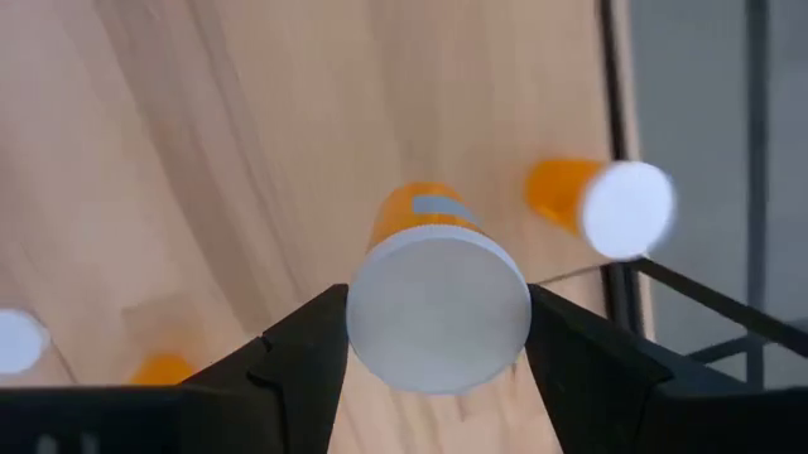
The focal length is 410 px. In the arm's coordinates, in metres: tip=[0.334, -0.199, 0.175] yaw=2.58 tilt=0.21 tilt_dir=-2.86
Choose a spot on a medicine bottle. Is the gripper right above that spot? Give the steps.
Medicine bottle: at (436, 296)
Spot straight below the gripper: (440, 299)
Offset right in the image ≈ -0.004 m
Offset up in the image ≈ 0.006 m
Image right, in the arm's axes = (cos(yaw), sin(yaw)) = (cos(2.58), sin(2.58)) = (-0.846, 0.533)
Image up, in the arm's axes = (-sin(yaw), cos(yaw)) = (-0.533, -0.846)
Move = offset right * image right + offset up * image up = -0.004 * (-0.846, 0.533) + 0.006 * (-0.533, -0.846) = (0.000, -0.007) m
Target = tip + move = (0.334, -0.199) + (0.000, -0.007) = (0.334, -0.206) m
Distance to move = sqrt(0.000^2 + (-0.007)^2) = 0.007 m
Lined up (within 0.02 m)? 0.007 < 0.02, so yes
